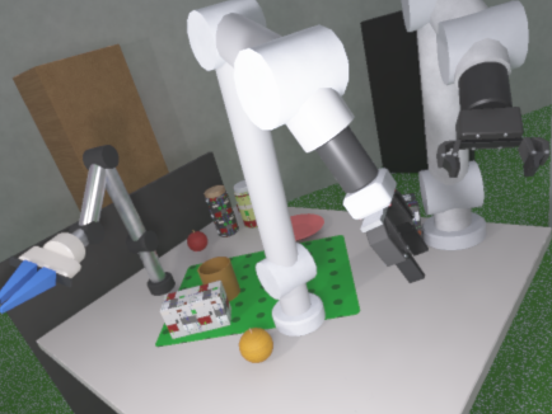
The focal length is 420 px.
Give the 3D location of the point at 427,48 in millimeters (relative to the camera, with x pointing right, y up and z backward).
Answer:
(263, 274, -777)

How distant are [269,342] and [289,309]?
0.083m

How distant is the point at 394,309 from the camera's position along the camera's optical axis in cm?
80.4

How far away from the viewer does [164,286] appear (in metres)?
1.064

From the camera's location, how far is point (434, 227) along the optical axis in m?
0.974

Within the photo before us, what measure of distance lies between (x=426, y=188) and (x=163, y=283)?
67.1 centimetres

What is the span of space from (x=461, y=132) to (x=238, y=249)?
72.8 centimetres

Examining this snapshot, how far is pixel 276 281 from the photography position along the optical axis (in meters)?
0.742

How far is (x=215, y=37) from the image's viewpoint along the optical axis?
564 mm

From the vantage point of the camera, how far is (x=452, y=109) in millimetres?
817

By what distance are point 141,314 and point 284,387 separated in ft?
1.573

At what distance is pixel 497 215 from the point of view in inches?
101.68

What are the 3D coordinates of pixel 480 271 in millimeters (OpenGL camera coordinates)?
(400, -130, -848)

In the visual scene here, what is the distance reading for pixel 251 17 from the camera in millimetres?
589

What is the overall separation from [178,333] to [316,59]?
67.8cm

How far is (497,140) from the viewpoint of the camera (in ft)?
2.019

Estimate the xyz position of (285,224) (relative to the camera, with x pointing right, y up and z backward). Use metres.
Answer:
(0.014, -0.032, -0.727)

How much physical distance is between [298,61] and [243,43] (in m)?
0.112
